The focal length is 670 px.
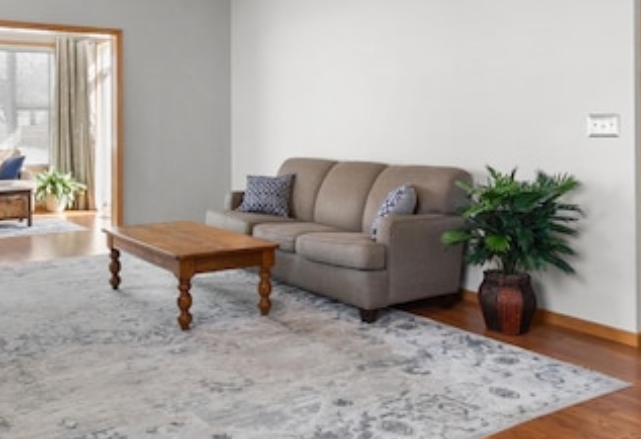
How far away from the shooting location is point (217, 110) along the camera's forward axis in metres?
7.09

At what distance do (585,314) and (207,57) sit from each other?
14.7 ft

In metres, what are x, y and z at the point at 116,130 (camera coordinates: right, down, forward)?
(-2.02, -0.88, 6.36)

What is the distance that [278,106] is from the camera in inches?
256

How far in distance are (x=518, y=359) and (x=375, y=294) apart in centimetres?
84

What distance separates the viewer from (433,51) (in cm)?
487

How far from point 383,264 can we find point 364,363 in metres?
0.83

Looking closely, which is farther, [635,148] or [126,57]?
[126,57]

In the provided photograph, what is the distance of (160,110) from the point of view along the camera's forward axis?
21.9 ft

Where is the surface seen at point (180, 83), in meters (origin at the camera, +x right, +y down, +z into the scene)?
(-1.47, -1.42, 6.78)

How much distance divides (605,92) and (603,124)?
0.59 feet

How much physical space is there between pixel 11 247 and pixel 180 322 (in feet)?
11.1

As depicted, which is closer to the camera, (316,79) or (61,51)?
(316,79)

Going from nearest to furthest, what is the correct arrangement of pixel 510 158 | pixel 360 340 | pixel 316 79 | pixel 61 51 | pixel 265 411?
1. pixel 265 411
2. pixel 360 340
3. pixel 510 158
4. pixel 316 79
5. pixel 61 51

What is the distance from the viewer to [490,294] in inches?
159

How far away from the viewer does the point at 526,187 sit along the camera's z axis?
3999 millimetres

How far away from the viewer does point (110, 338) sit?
3.61 meters

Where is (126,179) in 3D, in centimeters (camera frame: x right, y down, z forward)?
(-195, -40, 651)

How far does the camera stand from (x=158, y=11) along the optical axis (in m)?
6.52

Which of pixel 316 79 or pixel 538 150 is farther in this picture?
pixel 316 79

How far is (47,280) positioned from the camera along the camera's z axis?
4914 millimetres

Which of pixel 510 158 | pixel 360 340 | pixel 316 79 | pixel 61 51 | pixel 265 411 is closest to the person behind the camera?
pixel 265 411

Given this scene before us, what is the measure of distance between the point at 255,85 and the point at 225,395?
4410mm
